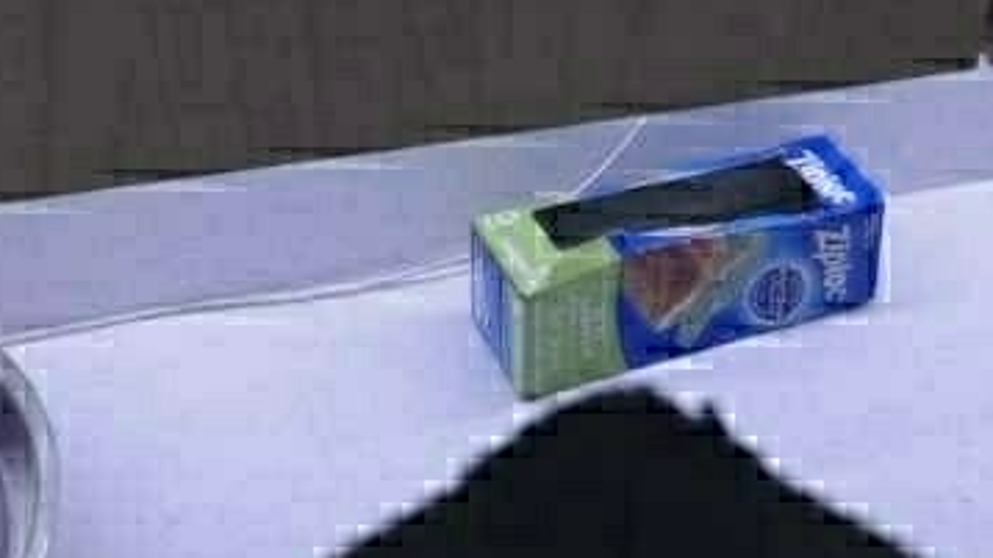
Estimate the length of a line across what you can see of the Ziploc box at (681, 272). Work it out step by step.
Physical span ≈ 7.3 cm
Edges: (660, 181), (700, 348)
Span in pixels = √((700 − 660)² + (348 − 181)²) = 172 px
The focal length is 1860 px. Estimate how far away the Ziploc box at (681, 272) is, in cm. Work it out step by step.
Depth = focal length × physical span / span in pixels = 1860 × 7.3 / 172 = 78.9 cm
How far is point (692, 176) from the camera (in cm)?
78.6
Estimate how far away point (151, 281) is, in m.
0.760
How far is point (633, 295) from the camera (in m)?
0.757
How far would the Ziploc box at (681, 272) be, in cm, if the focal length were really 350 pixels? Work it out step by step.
Depth = focal length × physical span / span in pixels = 350 × 7.3 / 172 = 14.9 cm
